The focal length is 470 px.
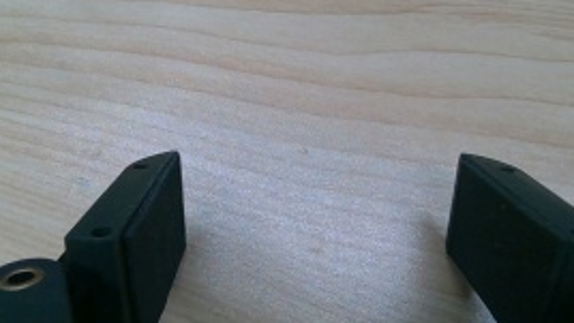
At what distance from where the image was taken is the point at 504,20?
0.463 ft

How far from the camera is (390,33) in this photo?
0.453 feet

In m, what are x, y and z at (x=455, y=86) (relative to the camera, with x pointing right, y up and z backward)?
(0.046, 0.020, -0.128)

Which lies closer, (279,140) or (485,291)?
(485,291)

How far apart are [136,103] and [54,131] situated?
22mm

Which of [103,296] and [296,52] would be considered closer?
[103,296]

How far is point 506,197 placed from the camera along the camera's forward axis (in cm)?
7.5

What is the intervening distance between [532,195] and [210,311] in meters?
0.07

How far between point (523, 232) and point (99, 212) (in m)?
0.06

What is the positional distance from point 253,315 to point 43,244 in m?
0.05

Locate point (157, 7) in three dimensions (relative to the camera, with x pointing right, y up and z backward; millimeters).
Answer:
(-40, 47, -143)

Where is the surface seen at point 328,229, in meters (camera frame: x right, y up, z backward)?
(0.009, -0.016, -0.106)

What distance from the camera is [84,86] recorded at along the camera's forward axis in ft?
0.42

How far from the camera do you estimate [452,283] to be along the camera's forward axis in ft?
0.33

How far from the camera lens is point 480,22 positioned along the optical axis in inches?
5.54

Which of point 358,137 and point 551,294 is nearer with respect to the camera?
point 551,294

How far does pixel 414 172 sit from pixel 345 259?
0.094 feet

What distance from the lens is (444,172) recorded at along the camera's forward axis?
11.5cm

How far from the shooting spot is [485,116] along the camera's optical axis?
0.12 metres

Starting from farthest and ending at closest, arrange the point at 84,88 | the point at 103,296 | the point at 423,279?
the point at 84,88 > the point at 423,279 > the point at 103,296

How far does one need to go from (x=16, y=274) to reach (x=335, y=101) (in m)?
0.09

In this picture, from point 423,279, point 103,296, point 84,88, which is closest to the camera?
point 103,296

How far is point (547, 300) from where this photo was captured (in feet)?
0.21
